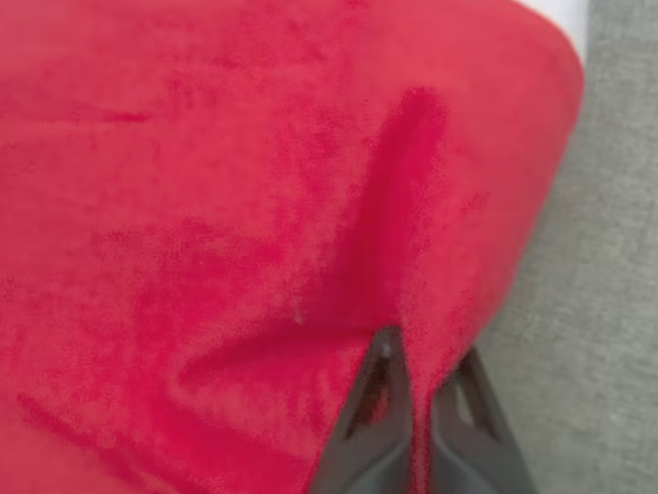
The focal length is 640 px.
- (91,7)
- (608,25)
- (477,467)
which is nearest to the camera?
(477,467)

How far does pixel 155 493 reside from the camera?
11.8 cm

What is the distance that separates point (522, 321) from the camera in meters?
0.11

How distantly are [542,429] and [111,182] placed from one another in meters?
0.10

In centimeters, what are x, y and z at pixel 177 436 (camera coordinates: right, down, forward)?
(-2.7, 3.5, 11.9)

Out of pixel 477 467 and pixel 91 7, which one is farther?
pixel 91 7

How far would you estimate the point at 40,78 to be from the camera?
0.546 feet

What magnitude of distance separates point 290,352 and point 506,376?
40 millimetres

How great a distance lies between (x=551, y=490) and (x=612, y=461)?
0.01 metres

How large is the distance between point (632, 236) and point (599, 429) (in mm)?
39

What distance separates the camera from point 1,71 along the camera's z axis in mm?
171

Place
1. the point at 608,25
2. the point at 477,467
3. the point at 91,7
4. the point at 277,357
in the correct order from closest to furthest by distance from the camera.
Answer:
the point at 477,467
the point at 277,357
the point at 608,25
the point at 91,7

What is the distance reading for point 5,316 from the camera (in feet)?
0.45

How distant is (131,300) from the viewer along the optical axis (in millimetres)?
133

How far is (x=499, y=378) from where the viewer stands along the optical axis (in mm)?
110

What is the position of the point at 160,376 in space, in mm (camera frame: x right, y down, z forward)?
(-32, 25, 125)

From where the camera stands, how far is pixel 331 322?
0.375 feet

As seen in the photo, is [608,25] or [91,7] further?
[91,7]

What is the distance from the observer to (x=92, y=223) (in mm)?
139

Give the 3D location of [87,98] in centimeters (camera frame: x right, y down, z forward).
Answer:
(-5.5, -3.4, 16.1)

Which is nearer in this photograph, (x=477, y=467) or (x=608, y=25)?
(x=477, y=467)

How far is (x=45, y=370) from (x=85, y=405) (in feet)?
0.04

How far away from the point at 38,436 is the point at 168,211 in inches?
1.95
